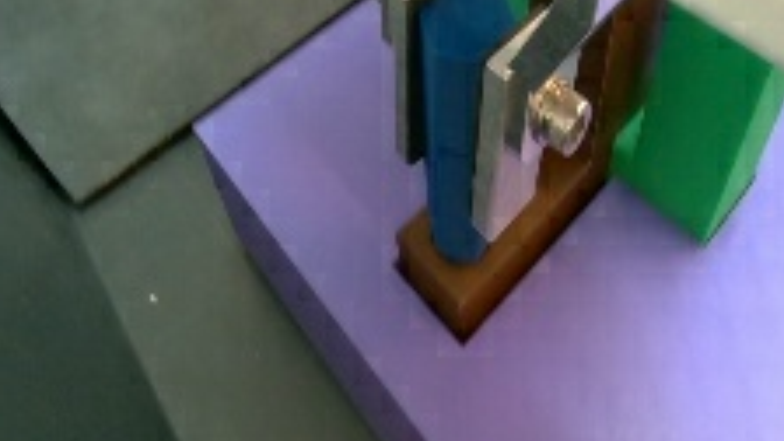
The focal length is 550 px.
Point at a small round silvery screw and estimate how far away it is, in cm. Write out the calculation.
Location: (561, 117)
Edge pixels: (528, 99), (587, 129)
Size in the image = √((587 - 528)² + (129 - 99)²) = 66 px
Physical size ≈ 1.3 cm
Distance = focal length · physical size / size in the image = 550 · 1.3 / 66 = 10.8 cm
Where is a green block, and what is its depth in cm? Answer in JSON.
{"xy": [694, 148], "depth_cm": 16.1}
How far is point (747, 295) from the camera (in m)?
0.17
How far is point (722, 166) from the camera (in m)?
0.16
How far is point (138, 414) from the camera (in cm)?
20.4
